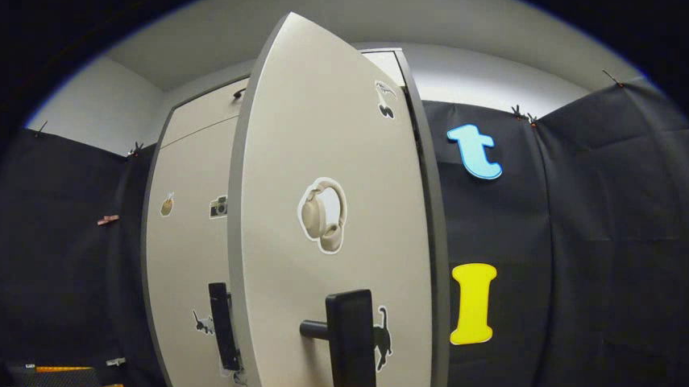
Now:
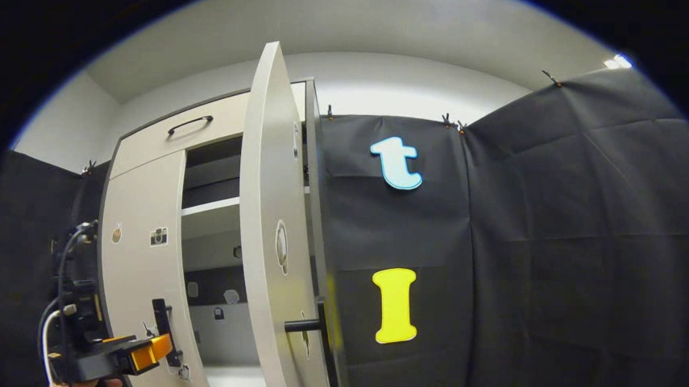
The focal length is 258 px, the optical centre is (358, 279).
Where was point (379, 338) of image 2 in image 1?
[454, 338]
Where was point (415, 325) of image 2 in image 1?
[491, 326]
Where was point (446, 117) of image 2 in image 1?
[516, 109]
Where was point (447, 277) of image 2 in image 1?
[526, 275]
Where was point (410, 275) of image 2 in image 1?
[491, 271]
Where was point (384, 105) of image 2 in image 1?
[454, 94]
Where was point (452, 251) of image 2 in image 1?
[532, 248]
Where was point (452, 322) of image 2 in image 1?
[528, 324]
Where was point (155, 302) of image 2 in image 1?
[213, 287]
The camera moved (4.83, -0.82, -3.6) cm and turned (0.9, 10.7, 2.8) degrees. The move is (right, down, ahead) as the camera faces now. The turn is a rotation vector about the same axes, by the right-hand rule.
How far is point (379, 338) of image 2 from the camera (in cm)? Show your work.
Match in image 1: (454, 338)
Lens distortion: too large to triangulate
Depth by eye ≈ 44.4 cm
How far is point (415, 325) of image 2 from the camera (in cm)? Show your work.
Match in image 1: (491, 326)
Lens distortion: too large to triangulate
Depth by eye ≈ 45.0 cm
